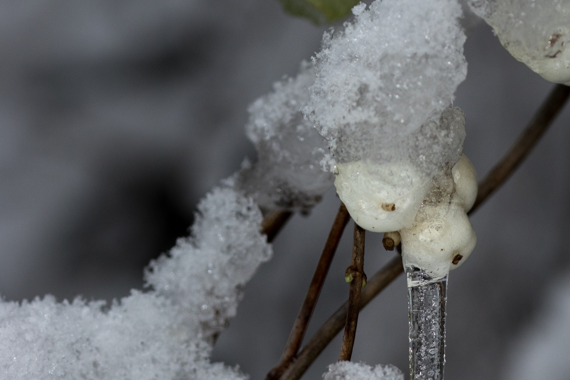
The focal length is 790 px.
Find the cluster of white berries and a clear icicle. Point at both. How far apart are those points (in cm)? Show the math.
Cluster of white berries: pixel (414, 208), depth ≈ 9.8 cm
Clear icicle: pixel (426, 334), depth ≈ 10.6 cm
Gap across the image ≈ 1.7 cm
Depth gap = 10.6 - 9.8 = 0.8 cm
Total distance = √(gap across the image² + depth gap²) = √(1.7² + 0.8²) = 1.9 cm
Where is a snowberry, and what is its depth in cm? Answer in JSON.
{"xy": [381, 192], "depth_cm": 9.5}
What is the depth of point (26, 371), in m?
0.114
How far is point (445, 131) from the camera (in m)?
0.098
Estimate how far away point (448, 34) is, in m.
0.096
